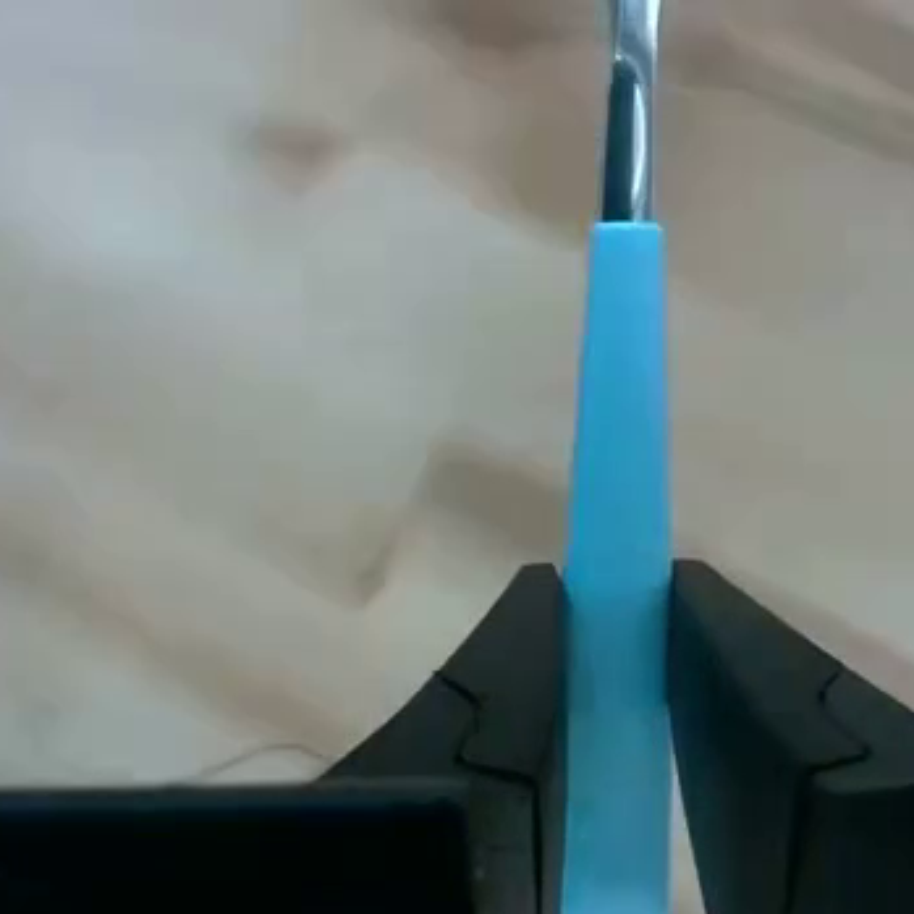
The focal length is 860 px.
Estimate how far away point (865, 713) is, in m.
0.07
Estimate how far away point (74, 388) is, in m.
0.20
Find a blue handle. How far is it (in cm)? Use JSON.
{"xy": [619, 467], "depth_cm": 9.7}
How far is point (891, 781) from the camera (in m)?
0.06
